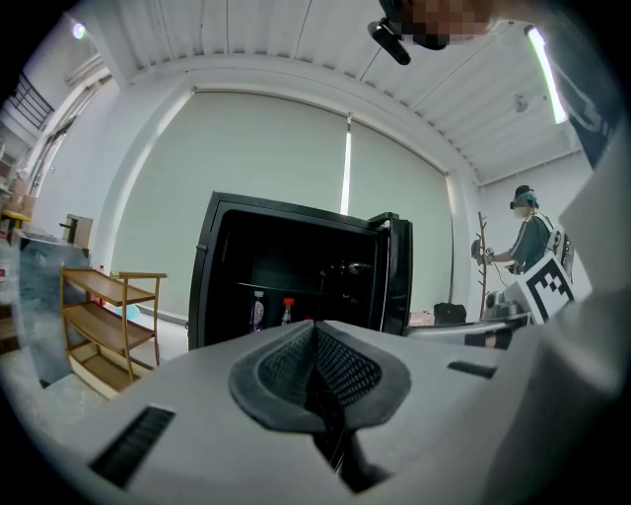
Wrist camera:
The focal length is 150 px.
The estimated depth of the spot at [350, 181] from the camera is 4.0 ft.
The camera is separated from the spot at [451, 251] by 5.3 ft.
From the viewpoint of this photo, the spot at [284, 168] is 3.4 ft away.
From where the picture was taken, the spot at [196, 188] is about 2.8 ft away.
